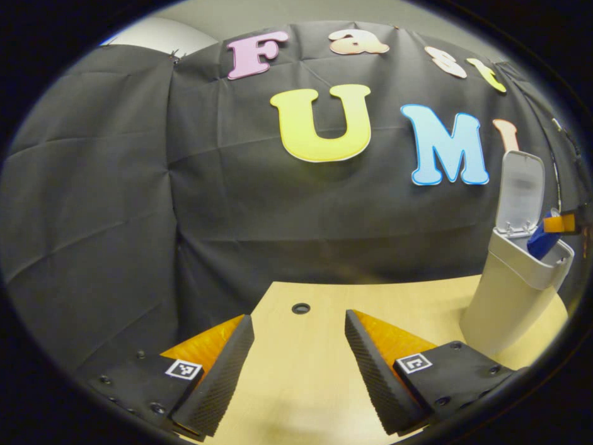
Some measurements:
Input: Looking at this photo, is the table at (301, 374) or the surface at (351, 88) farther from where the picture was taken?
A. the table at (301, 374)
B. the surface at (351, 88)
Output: B.
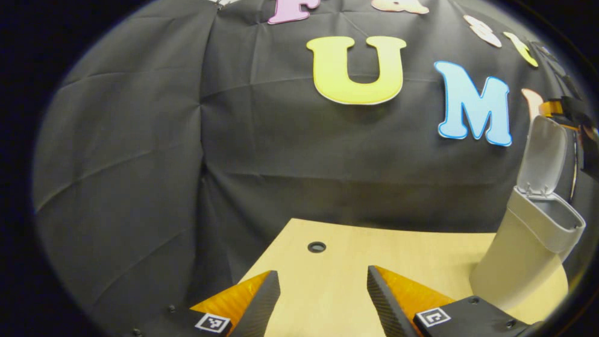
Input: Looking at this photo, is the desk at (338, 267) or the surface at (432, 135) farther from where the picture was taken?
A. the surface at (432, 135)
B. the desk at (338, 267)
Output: A.
